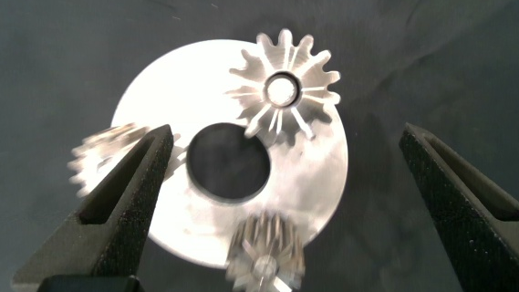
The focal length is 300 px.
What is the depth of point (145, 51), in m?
0.165
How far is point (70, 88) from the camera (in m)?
0.173
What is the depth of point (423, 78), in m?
0.159
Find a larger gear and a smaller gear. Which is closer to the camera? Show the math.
Larger gear: at (283, 95), depth ≈ 13.6 cm
Smaller gear: at (266, 253), depth ≈ 16.5 cm
Comparison: 13.6 < 16.5
Closer: larger gear
